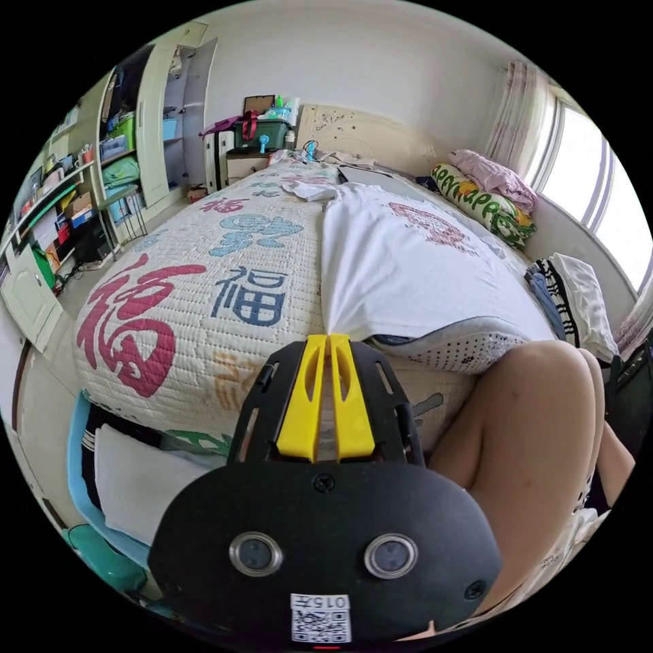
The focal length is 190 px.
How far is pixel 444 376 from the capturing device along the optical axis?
0.245m

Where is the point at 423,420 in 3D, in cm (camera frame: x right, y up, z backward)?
(14.5, -13.3, -25.6)

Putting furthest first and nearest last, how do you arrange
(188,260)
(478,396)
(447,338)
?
(188,260), (478,396), (447,338)

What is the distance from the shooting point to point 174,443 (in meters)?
0.345

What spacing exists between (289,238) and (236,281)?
6.93 inches

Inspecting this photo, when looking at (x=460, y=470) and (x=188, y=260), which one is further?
(x=188, y=260)

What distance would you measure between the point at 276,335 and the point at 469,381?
295 millimetres

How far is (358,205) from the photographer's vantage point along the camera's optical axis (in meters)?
0.531

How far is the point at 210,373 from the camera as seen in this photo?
19.2 centimetres

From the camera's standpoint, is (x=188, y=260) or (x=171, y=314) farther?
(x=188, y=260)

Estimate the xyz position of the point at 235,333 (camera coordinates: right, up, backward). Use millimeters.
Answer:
(-110, 1, -209)

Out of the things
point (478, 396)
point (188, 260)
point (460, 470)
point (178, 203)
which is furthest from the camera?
point (178, 203)

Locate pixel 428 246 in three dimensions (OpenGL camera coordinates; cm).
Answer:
(25.7, 22.8, -42.8)

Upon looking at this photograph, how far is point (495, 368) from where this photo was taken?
19.7 centimetres

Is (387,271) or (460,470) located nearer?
(460,470)

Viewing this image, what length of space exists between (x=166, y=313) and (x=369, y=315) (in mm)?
271

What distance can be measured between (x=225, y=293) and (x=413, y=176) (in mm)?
3089

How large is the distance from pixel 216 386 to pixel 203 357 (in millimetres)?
36

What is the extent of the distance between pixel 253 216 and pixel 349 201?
1.039 ft

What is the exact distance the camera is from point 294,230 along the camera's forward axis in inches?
15.44

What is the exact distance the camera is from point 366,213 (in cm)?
49.3

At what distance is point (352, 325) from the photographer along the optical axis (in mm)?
243

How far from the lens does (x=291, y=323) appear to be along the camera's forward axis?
232 millimetres
